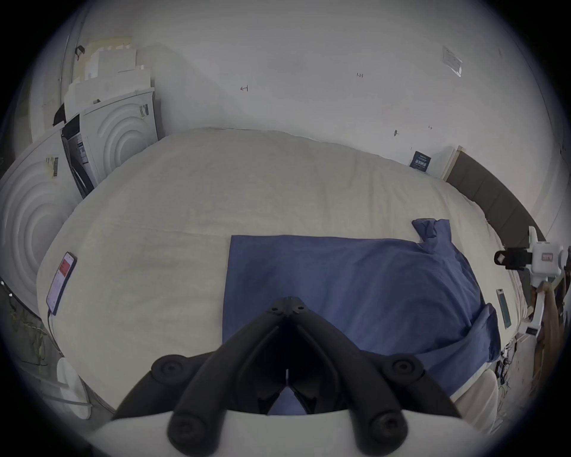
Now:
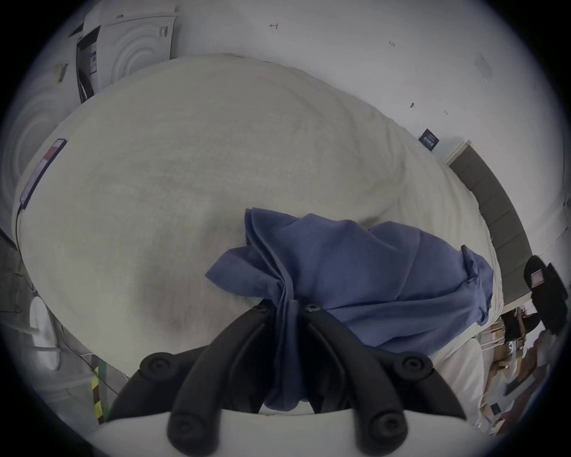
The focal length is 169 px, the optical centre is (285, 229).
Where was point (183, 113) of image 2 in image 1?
[165, 253]
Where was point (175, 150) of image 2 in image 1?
[166, 305]
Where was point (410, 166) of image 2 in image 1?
[396, 229]
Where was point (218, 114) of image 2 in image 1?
[192, 252]
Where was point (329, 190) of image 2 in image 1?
hidden
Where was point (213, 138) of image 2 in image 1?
[191, 290]
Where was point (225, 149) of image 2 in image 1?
[202, 303]
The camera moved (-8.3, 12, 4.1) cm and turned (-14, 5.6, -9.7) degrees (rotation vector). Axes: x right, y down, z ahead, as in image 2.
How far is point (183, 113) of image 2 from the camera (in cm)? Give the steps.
Same point in image 1: (165, 253)
Lens distortion: too large to triangulate
Depth ≈ 18.4 cm
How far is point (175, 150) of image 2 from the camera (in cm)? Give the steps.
Same point in image 1: (166, 305)
Lens distortion: too large to triangulate
Depth ≈ 14.9 cm
